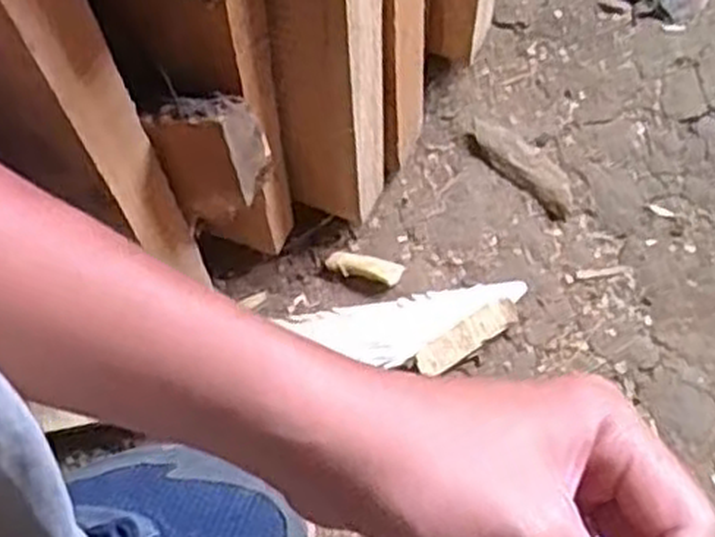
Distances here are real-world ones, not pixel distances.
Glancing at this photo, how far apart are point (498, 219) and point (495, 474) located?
13.25 inches

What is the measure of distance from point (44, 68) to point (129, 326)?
113 millimetres

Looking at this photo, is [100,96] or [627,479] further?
[100,96]

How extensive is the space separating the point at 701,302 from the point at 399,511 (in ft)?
1.181

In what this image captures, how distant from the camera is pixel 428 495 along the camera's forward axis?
0.237 m

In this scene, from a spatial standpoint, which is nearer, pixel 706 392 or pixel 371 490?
pixel 371 490

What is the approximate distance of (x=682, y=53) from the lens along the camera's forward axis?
0.583 meters

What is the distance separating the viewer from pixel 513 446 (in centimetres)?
24.3

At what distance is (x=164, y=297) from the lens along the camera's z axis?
0.256 m

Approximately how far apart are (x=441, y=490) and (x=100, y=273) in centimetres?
11.3

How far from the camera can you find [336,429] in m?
0.247

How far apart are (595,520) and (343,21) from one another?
237 mm

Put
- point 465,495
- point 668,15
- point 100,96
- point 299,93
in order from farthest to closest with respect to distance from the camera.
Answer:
point 668,15 > point 299,93 > point 100,96 > point 465,495

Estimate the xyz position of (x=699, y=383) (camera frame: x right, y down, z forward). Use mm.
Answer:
(199, 67, 522)

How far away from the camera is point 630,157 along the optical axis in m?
0.566

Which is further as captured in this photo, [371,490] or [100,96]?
[100,96]

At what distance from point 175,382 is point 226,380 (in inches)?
0.57

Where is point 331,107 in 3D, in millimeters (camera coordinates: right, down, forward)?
(-13, -81, 454)

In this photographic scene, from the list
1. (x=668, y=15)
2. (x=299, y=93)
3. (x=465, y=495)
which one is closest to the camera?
(x=465, y=495)

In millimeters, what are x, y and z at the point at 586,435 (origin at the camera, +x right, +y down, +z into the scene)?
(66, 48, 258)

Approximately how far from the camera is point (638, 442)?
0.847 feet

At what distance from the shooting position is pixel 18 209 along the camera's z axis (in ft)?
0.857

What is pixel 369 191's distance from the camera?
535 millimetres
